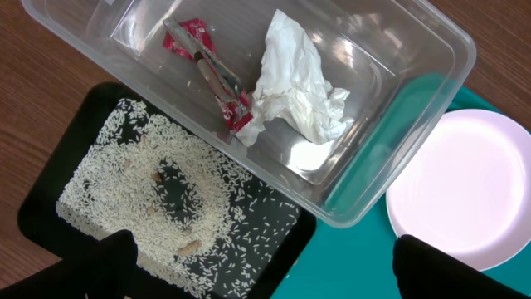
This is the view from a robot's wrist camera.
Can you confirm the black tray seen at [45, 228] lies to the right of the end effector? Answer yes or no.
No.
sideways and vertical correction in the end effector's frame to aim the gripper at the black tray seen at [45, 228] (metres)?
0.246 left, then 0.137 down
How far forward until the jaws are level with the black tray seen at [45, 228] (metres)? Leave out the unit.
0.157
